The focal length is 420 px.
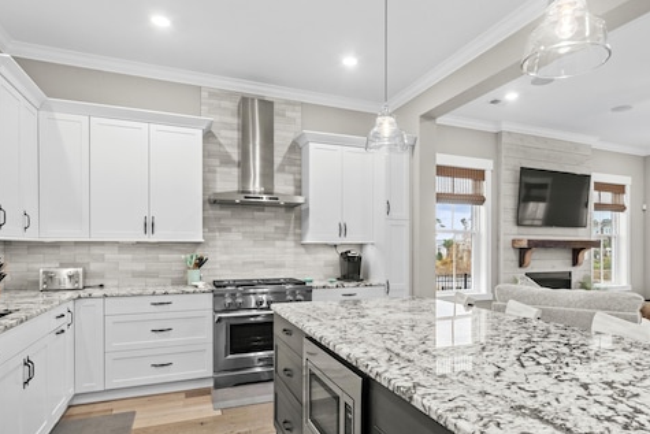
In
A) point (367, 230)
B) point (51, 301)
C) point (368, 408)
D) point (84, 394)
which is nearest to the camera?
point (368, 408)

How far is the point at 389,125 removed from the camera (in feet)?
8.81

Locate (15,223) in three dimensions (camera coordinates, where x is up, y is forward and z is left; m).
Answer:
(-0.06, 3.19, 2.15)

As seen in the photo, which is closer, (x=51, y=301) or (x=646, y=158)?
(x=51, y=301)

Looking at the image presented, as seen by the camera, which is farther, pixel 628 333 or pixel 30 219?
pixel 30 219

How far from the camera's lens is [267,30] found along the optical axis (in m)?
3.56

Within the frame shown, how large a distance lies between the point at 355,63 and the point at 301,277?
2.31 meters

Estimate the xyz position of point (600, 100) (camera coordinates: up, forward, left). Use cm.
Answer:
(142, 489, -337)

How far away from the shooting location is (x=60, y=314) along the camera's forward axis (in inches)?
122

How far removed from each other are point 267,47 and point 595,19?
278 cm

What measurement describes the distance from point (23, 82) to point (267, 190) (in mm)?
2078

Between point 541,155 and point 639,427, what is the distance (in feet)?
20.6

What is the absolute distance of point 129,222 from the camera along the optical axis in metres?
3.90

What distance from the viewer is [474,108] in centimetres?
547

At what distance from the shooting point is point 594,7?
251 centimetres

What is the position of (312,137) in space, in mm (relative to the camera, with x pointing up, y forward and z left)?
(821, 4448, 113)

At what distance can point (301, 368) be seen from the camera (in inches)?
80.7

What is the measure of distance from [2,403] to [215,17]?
2.81 m

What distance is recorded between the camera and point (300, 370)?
2097 millimetres

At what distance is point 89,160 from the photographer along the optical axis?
380 centimetres

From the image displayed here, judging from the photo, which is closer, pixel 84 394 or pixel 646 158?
pixel 84 394

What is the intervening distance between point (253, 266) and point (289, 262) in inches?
15.3

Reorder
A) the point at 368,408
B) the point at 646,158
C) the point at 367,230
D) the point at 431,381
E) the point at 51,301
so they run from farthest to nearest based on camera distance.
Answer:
the point at 646,158
the point at 367,230
the point at 51,301
the point at 368,408
the point at 431,381
